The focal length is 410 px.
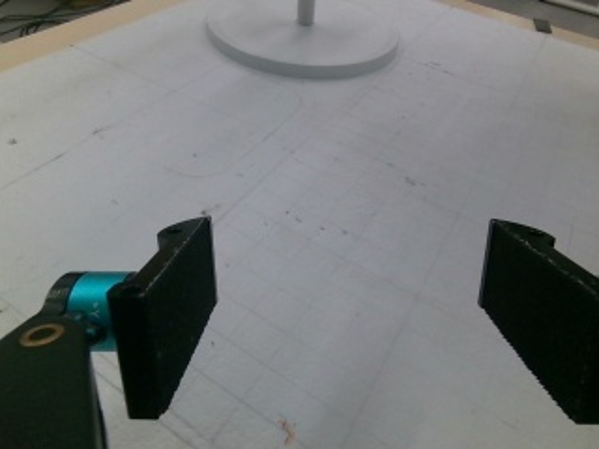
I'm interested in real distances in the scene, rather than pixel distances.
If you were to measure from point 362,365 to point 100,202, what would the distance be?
187 millimetres

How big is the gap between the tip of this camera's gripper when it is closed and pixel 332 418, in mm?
105

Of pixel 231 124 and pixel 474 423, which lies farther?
pixel 231 124

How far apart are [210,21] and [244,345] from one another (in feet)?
1.17

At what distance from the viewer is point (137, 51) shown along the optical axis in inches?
15.41

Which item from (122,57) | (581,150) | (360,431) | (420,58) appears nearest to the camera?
(360,431)

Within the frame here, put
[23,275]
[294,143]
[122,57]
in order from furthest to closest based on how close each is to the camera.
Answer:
[122,57] → [294,143] → [23,275]

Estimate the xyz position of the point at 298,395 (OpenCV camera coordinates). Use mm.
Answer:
(0, 79, 187)

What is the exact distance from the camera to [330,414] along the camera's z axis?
182 millimetres

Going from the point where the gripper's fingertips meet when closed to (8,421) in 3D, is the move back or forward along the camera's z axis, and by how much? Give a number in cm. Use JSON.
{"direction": "back", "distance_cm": 6.5}

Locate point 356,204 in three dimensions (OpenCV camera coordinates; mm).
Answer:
(39, -13, 273)

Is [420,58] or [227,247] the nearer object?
[227,247]

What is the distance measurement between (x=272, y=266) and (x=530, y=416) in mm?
149

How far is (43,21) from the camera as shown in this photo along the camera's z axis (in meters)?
1.80

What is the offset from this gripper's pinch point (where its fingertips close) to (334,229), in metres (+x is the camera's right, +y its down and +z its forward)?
(0.010, -0.004, 0.144)

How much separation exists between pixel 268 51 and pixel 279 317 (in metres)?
0.28

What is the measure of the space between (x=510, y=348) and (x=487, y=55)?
14.45 inches

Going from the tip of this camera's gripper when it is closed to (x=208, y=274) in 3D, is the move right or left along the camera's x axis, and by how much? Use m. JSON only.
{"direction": "left", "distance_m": 0.034}

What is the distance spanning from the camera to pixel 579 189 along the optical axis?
0.995ft

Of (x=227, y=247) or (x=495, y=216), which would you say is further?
(x=495, y=216)

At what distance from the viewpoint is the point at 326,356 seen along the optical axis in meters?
0.20

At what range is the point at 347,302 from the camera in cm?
22.2

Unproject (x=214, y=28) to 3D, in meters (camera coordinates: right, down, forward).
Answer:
(-0.086, -0.197, 0.410)

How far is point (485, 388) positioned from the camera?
19.5 centimetres

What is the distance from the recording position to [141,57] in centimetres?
38.5

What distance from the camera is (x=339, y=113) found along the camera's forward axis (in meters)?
0.35

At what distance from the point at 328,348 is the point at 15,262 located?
17.6cm
